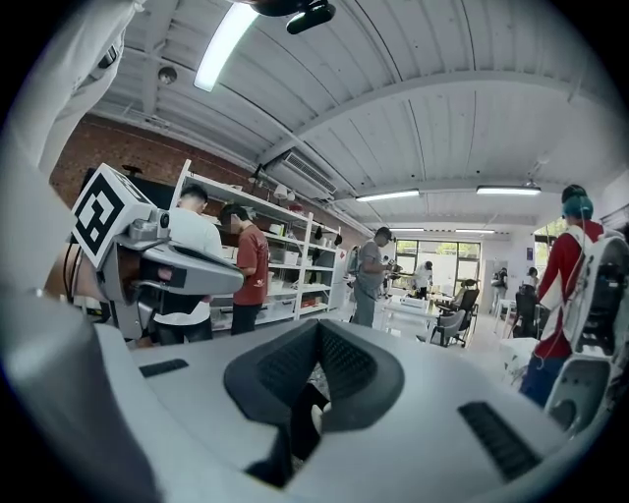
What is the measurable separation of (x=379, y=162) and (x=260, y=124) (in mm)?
1925

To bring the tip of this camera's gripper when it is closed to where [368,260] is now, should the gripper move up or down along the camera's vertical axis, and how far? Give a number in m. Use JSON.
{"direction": "down", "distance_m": 0.107}

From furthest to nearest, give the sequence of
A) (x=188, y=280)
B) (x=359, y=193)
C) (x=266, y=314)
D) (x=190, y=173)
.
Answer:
1. (x=359, y=193)
2. (x=266, y=314)
3. (x=190, y=173)
4. (x=188, y=280)

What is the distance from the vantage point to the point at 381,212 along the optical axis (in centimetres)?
419.5

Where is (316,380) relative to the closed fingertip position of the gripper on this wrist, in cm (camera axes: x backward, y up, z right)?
(-41.7, -54.7, -0.5)

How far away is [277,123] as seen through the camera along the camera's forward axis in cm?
144.6

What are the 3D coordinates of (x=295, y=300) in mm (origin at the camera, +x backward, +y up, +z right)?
(-2383, -902, -409)

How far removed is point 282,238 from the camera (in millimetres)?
2174

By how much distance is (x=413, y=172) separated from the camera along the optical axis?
2.165 m

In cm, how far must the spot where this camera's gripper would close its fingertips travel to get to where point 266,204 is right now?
205.5

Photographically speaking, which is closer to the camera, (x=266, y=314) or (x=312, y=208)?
(x=266, y=314)

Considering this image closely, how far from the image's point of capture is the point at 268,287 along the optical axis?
2.000 m

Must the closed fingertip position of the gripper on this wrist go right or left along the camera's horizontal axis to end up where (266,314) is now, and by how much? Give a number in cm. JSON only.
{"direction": "left", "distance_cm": 76.4}

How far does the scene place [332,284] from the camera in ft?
10.689

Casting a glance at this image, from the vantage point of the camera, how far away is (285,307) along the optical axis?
2.231 m

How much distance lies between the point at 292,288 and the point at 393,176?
275.9cm

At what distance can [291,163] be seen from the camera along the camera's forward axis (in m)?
2.072

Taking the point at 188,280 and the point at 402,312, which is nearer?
the point at 188,280

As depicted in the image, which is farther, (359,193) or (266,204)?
(359,193)

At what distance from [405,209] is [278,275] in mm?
3671

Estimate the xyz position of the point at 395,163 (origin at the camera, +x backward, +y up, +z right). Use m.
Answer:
(-2.085, 1.382, 1.259)

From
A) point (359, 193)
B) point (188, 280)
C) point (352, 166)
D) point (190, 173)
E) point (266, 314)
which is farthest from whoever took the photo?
point (359, 193)

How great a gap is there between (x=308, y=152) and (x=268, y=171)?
75.1 centimetres

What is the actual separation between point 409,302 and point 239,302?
68.28 inches

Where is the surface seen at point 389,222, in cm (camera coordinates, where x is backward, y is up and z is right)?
(-429.3, 76.1, 218.6)

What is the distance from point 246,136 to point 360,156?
1.845m

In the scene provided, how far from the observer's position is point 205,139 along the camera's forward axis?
5.015 feet
